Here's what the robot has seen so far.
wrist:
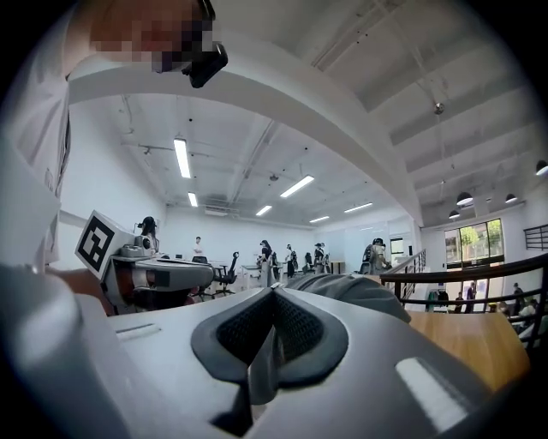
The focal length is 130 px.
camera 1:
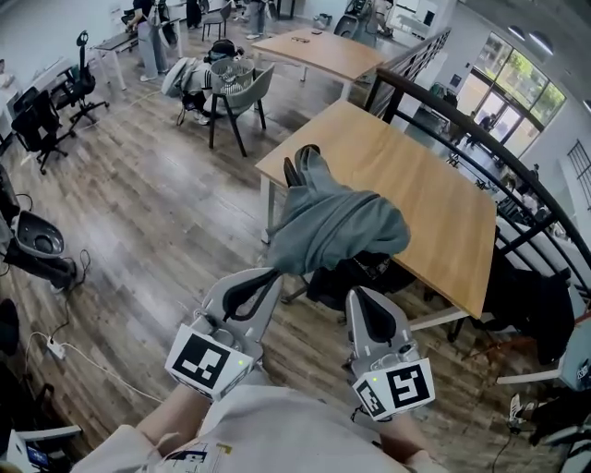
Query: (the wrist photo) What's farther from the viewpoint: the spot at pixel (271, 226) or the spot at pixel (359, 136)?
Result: The spot at pixel (271, 226)
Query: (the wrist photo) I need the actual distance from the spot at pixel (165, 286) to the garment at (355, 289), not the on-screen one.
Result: 0.26 meters
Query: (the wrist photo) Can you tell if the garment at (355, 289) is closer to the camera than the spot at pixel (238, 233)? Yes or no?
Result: Yes
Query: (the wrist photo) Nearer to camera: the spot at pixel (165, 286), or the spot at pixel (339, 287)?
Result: The spot at pixel (165, 286)
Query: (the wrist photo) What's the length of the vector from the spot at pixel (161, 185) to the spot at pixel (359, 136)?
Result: 5.48 meters
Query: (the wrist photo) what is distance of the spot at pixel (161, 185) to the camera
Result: 3.64 meters
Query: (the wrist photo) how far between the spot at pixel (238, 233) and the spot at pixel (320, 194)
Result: 4.00 meters
